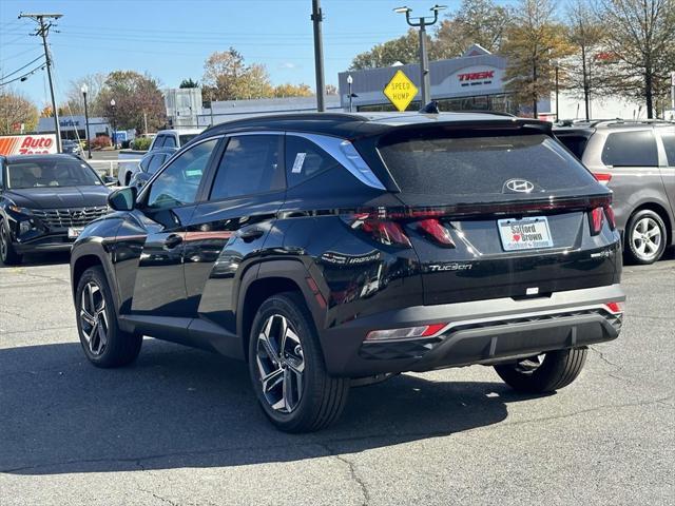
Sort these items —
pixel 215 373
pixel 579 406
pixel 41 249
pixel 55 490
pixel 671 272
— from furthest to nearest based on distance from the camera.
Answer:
1. pixel 41 249
2. pixel 671 272
3. pixel 215 373
4. pixel 579 406
5. pixel 55 490

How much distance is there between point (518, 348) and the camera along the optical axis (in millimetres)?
5219

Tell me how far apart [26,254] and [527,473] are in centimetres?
1352

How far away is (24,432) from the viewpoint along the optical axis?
5.97 metres

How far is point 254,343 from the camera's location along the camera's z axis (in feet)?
19.0

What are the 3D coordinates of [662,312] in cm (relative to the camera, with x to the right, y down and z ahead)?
(314, 57, 929)

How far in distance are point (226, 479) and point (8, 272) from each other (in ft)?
36.1

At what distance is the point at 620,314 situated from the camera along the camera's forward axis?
18.3 feet

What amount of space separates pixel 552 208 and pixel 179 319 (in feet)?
8.79

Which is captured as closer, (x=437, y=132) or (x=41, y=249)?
(x=437, y=132)

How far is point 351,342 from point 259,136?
5.82 feet

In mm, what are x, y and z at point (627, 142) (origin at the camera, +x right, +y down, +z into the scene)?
(3726, -1418, 12391)

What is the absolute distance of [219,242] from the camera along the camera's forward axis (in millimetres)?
6090

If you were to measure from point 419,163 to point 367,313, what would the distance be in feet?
2.91

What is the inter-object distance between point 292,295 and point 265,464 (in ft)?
3.14

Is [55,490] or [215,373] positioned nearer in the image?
[55,490]

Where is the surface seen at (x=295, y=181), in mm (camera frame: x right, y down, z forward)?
(-246, -420, 5684)

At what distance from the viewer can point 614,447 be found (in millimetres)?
5238

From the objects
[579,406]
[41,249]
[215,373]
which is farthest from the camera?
[41,249]

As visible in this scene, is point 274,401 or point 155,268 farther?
point 155,268

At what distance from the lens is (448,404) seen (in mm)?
6270

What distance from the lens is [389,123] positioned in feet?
17.6

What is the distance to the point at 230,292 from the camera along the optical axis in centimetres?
595
